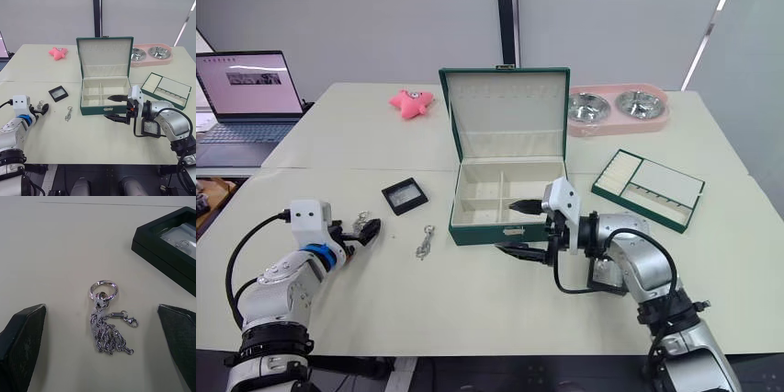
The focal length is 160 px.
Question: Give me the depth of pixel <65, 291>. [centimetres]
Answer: about 11.2 cm

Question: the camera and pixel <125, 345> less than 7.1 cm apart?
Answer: no

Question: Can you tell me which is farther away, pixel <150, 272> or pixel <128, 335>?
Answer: pixel <150, 272>

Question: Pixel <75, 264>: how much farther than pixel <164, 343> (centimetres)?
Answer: about 3.5 cm

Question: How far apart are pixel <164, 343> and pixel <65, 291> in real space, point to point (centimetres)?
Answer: about 7.0 cm

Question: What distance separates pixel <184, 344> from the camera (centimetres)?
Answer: about 7.4 cm

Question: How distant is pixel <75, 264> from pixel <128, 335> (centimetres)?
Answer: about 6.9 cm

